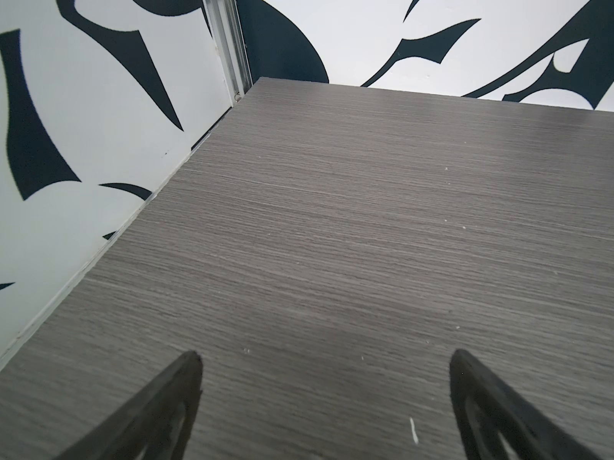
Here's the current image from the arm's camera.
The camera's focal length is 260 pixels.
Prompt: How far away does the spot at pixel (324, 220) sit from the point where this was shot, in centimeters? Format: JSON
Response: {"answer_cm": 23}

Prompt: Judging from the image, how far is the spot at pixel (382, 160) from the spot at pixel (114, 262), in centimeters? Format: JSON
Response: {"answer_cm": 27}

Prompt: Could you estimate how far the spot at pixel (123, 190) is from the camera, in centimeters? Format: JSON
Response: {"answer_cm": 29}

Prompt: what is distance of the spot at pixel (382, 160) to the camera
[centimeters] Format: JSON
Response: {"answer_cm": 28}

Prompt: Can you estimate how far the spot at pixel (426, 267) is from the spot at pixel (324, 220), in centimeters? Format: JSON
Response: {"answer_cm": 9}

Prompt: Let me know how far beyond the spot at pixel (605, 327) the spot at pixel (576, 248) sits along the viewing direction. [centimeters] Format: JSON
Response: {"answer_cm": 4}

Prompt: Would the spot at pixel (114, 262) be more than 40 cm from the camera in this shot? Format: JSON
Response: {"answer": false}

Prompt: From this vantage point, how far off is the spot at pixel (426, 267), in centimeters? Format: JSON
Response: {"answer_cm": 19}

